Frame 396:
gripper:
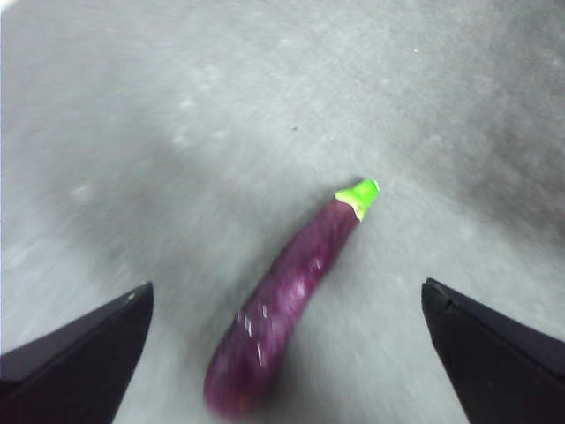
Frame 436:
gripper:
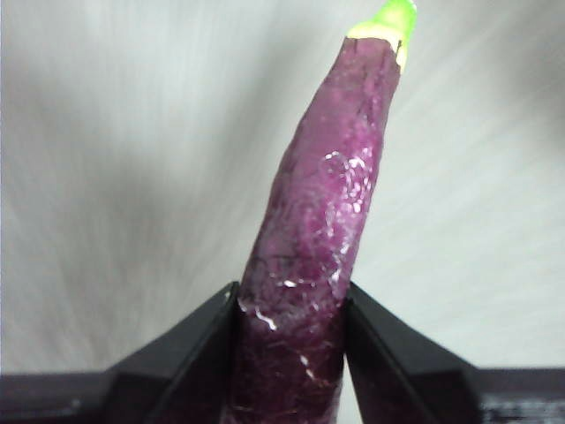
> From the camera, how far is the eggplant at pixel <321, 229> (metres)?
0.104 m.
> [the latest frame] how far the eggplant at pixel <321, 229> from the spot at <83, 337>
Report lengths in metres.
0.140 m.
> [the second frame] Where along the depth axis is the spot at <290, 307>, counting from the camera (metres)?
0.103 m.
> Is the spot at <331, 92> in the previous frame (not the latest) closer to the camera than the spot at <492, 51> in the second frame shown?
No.
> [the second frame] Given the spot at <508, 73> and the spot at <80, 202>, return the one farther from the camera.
The spot at <508, 73>.
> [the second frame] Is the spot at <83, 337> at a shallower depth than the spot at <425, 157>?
Yes.
